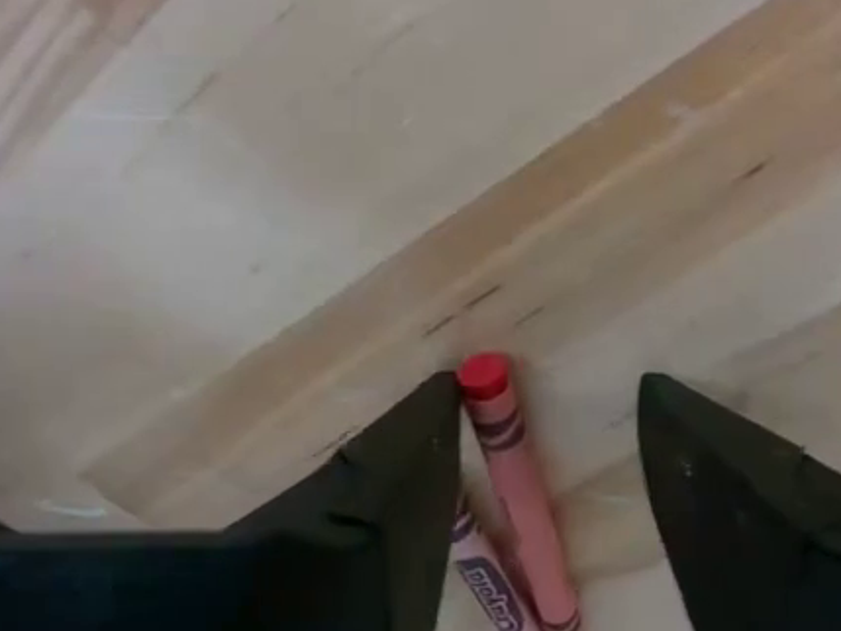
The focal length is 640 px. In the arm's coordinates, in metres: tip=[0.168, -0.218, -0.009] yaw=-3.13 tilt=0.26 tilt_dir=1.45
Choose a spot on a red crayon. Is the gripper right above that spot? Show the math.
Red crayon: pixel (514, 490)
Going straight down, the gripper lands at: (552, 400)
Error right in the image ≈ -0.006 m
Error up in the image ≈ -0.014 m
Image right, in the arm's axes = (cos(yaw), sin(yaw)) = (cos(-3.13), sin(-3.13)) = (-1.000, -0.012)
Image up, in the arm's axes = (-sin(yaw), cos(yaw)) = (0.012, -1.000)
Move = error right × image right + error up × image up = -0.006 × (-1.000, -0.012) + (-0.014) × (0.012, -1.000) = (0.006, 0.014) m
New position = tip + move = (0.168, -0.218) + (0.006, 0.014) = (0.174, -0.204) m
Distance to move = √(0.006² + 0.014²) = 0.015 m
Lined up (within 0.02 m)? 0.015 < 0.02, so yes
